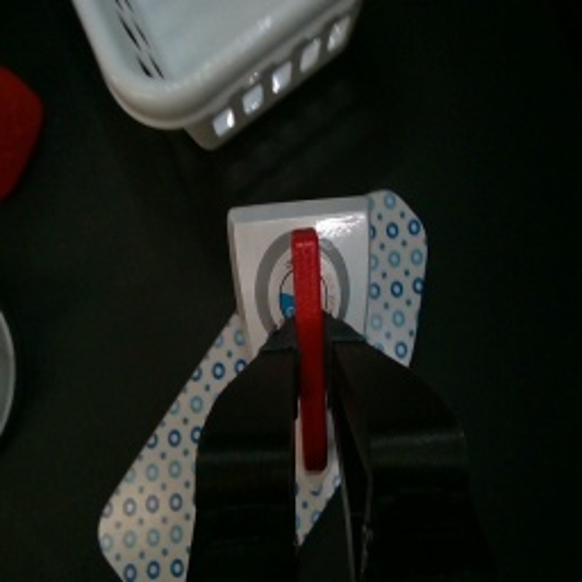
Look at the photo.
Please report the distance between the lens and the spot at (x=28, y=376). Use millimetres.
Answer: 254
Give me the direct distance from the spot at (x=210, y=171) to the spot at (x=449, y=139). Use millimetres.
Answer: 184
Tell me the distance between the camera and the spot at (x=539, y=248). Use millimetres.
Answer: 266
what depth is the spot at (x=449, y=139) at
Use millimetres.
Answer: 274
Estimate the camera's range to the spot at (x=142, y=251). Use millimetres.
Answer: 263
